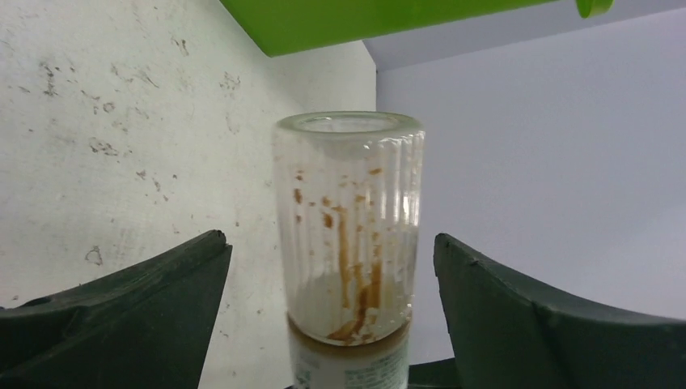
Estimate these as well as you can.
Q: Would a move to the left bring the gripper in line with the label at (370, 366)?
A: no
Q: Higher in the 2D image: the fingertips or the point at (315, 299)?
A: the fingertips
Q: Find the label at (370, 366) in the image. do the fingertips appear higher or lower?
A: higher
